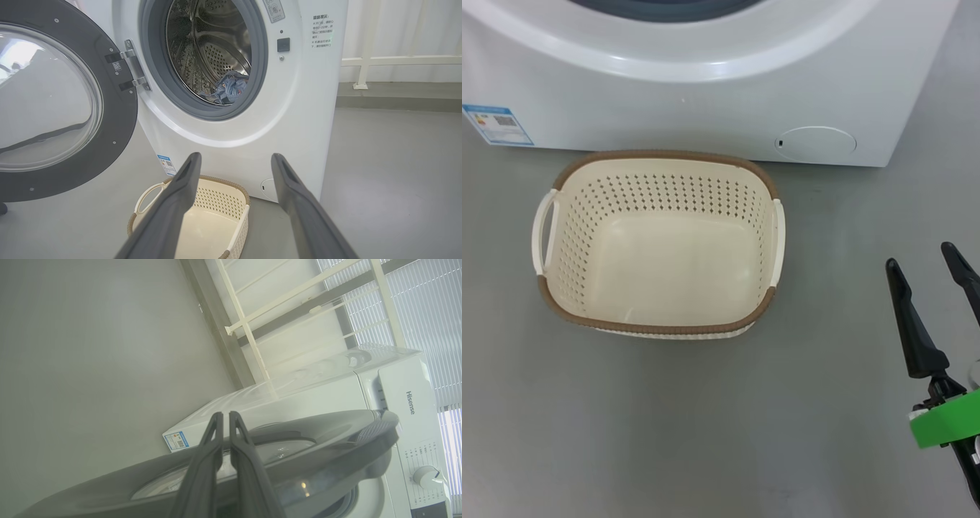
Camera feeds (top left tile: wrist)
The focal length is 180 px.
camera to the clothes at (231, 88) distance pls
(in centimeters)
That's 48.4cm.
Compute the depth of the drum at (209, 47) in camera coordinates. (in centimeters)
About 75.2cm.
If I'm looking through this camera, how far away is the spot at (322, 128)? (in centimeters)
The spot at (322, 128) sits about 35.8cm away.
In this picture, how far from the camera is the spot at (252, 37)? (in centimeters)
About 33.2cm from the camera.
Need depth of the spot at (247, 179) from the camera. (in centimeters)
I'd say 54.9cm.
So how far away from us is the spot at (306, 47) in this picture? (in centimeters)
I'd estimate 29.2cm.
